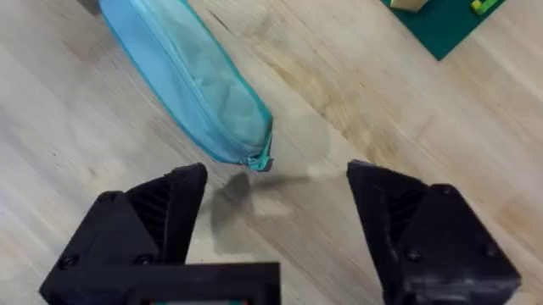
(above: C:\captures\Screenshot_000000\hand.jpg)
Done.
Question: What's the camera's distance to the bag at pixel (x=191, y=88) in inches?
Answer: 9.4

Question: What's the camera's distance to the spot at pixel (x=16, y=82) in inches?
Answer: 12.9

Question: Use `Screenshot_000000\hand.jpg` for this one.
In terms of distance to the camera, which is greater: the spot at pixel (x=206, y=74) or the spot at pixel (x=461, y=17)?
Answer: spot at pixel (x=461, y=17)

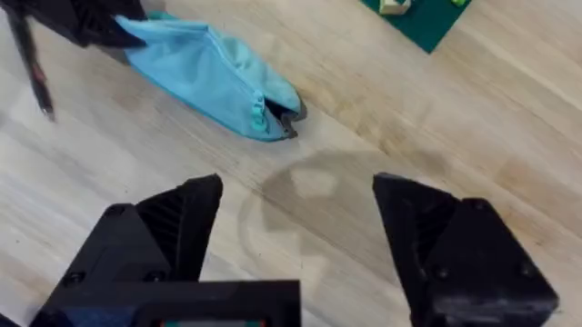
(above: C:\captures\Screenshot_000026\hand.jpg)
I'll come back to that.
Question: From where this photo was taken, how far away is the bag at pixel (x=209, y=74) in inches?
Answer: 14.3

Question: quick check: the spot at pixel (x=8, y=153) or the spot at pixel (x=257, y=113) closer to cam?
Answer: spot at pixel (x=257, y=113)

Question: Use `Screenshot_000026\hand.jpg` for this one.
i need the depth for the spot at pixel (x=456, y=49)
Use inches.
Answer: 16.5

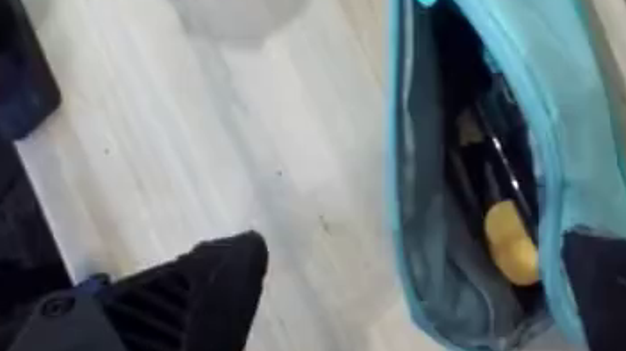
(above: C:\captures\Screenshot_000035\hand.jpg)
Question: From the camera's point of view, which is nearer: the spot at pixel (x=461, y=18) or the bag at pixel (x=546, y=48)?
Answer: bag at pixel (x=546, y=48)

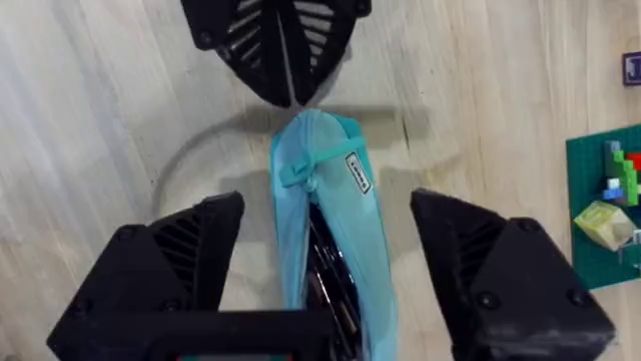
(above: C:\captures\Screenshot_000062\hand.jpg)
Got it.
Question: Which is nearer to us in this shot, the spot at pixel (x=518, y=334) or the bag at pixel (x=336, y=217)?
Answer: spot at pixel (x=518, y=334)

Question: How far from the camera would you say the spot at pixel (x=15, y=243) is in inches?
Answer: 12.4

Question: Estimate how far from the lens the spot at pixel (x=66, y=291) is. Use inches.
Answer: 12.9

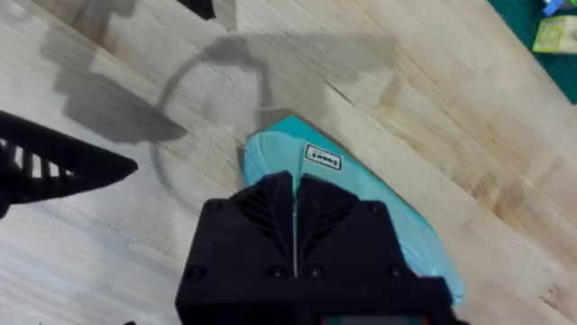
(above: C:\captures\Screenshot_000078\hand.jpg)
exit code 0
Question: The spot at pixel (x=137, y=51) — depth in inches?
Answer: 10.8

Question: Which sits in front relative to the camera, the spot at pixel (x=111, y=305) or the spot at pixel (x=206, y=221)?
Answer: spot at pixel (x=206, y=221)

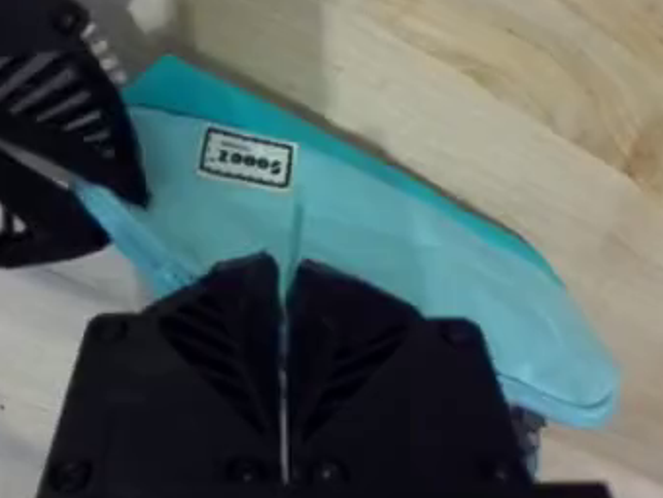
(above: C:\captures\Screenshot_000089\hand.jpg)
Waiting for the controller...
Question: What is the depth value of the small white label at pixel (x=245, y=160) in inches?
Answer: 9.8

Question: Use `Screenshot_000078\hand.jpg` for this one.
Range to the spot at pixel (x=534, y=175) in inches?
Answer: 13.9

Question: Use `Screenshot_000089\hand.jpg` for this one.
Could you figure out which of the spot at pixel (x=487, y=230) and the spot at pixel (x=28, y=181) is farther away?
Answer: spot at pixel (x=487, y=230)

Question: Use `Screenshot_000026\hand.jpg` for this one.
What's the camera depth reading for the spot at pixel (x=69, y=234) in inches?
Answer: 17.0

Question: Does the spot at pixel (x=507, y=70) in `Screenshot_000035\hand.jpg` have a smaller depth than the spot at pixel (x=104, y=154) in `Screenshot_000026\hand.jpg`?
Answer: yes

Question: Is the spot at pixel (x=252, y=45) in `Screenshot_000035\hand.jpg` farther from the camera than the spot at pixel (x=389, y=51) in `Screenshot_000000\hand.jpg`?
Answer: yes

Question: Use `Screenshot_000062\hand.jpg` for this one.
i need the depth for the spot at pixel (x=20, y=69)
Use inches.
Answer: 11.3

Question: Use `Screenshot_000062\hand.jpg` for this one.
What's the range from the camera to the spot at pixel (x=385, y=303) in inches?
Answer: 10.6

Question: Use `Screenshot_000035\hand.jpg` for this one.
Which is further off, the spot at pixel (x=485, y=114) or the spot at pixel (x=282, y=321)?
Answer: spot at pixel (x=282, y=321)

